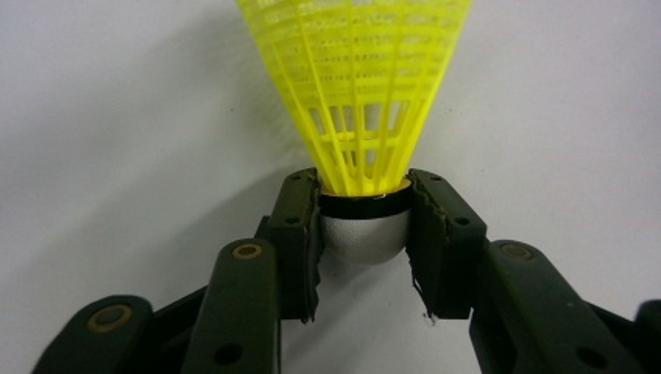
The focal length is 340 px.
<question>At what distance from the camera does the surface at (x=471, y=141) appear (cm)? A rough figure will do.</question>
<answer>12 cm or so.</answer>
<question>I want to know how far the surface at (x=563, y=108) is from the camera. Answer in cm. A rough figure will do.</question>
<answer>I'd say 12 cm.</answer>
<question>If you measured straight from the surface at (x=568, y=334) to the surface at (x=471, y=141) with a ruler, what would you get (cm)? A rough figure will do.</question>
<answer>Around 8 cm, point to point.</answer>
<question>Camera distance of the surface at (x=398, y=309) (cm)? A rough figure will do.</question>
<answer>That's 11 cm.</answer>
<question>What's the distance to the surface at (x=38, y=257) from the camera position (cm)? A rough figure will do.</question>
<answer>I'd say 10 cm.</answer>
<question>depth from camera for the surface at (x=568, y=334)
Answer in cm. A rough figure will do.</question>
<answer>About 5 cm from the camera.</answer>
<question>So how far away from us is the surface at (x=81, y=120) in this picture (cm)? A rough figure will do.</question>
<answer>Roughly 10 cm from the viewpoint.</answer>
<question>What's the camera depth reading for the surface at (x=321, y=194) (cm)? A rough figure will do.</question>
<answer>About 8 cm.</answer>
